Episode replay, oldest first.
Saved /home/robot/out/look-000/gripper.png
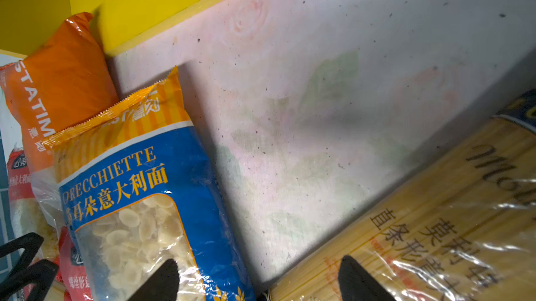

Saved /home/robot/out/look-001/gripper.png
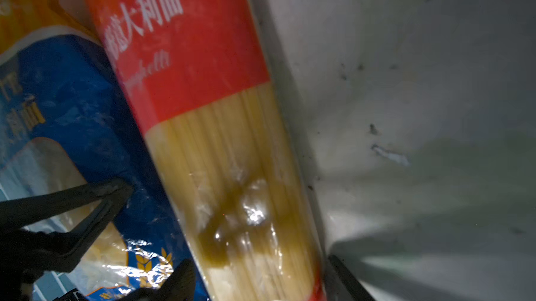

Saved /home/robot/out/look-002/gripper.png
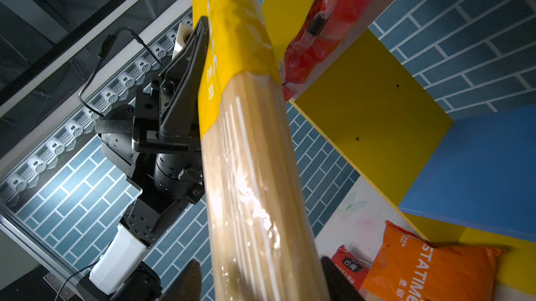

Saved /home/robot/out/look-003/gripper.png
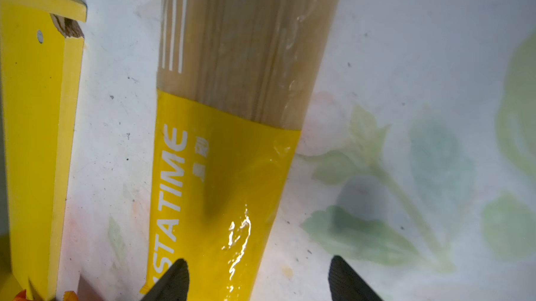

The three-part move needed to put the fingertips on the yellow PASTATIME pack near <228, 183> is 1 cm to the left, 3 cm up and 2 cm forward.
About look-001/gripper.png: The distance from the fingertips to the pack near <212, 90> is 8 cm.
